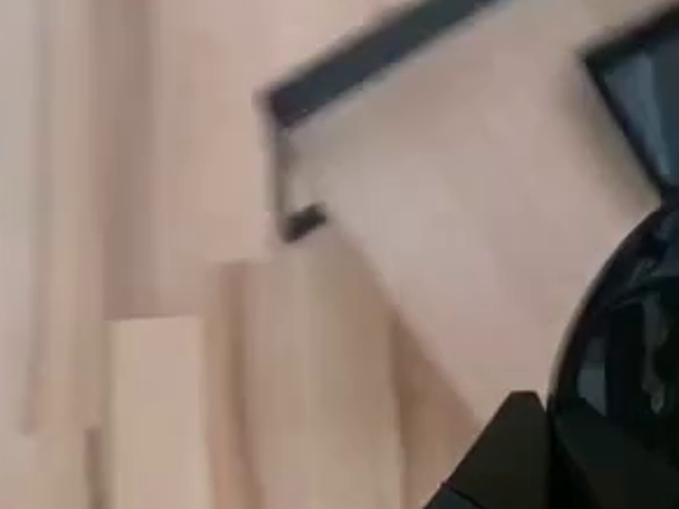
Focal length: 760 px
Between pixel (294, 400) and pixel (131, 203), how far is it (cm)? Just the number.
12.5
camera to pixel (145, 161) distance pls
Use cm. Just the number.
39.7
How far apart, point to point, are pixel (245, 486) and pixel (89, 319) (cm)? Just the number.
10.9
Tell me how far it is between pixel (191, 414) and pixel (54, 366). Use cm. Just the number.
6.7
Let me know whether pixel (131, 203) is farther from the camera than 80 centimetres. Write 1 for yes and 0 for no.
0
